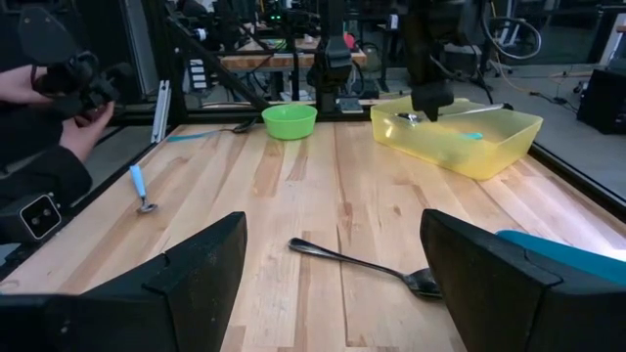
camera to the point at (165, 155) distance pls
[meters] Estimated at 0.615 m.
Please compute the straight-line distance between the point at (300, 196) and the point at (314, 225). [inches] My estimate is 2.9 in.
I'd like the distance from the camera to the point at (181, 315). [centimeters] Estimated at 6.4 cm.
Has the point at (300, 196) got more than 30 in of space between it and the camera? no
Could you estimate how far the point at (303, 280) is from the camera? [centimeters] About 33.2 cm from the camera.
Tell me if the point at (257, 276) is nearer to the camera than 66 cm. yes
